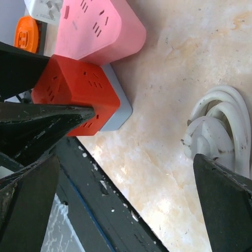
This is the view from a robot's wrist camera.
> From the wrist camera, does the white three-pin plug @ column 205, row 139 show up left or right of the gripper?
right
